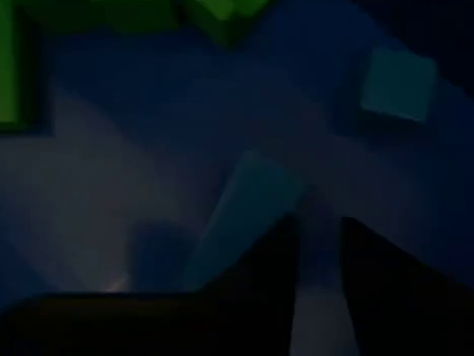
Ignore everything else; how wide is the small pale blue block at (401, 75)?
A: 2.4cm
B: 1.2cm
A
